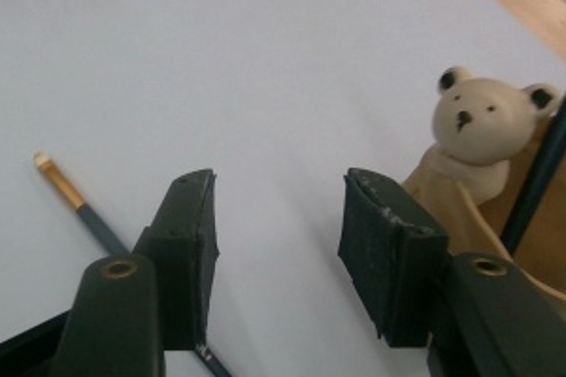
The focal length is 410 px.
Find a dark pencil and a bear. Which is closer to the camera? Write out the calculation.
Dark pencil: at (563, 127), depth ≈ 13.7 cm
Bear: at (487, 114), depth ≈ 11.6 cm
Comparison: 11.6 < 13.7
Closer: bear
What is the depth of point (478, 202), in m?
0.133
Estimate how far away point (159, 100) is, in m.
0.242
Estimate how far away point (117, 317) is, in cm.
6.1
